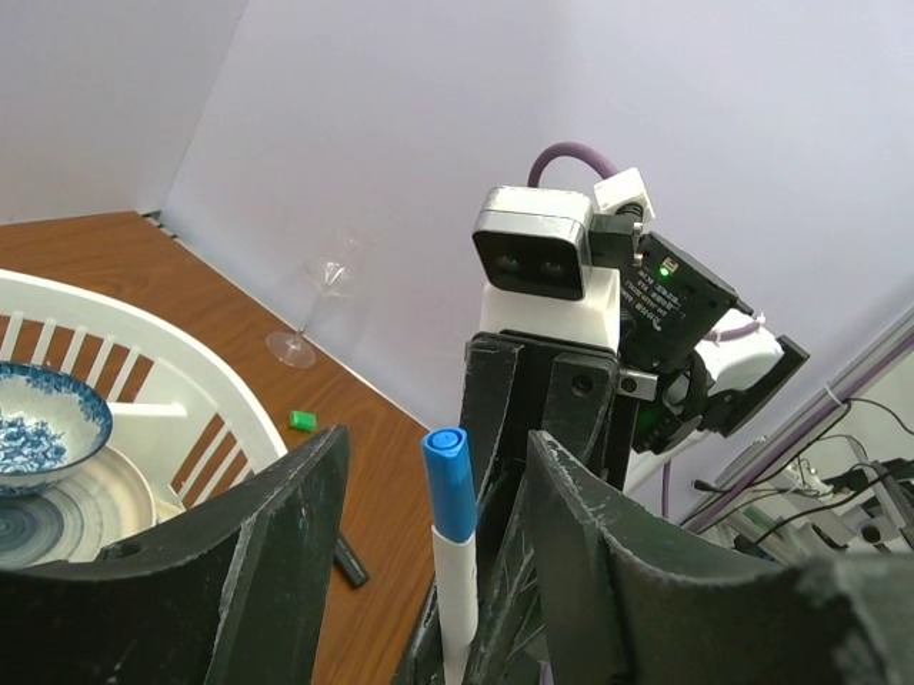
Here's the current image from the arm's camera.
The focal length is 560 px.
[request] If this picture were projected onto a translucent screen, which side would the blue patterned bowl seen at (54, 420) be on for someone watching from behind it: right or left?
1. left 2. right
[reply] 2
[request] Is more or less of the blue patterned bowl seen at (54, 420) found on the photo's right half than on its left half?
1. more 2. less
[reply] 2
